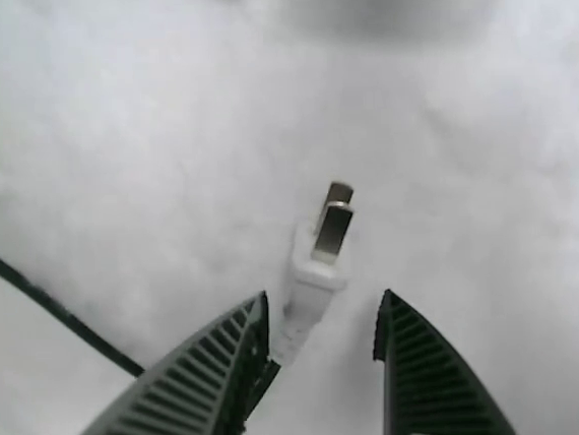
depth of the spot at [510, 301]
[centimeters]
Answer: The spot at [510, 301] sits about 14.5 cm away.
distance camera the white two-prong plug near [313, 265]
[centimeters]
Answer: I'd estimate 12.3 cm.
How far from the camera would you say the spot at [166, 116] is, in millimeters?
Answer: Depth: 122 mm.
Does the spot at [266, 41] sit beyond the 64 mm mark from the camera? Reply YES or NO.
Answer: YES
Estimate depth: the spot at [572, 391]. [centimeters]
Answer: Roughly 16.0 cm.
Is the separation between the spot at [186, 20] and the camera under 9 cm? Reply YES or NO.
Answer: NO
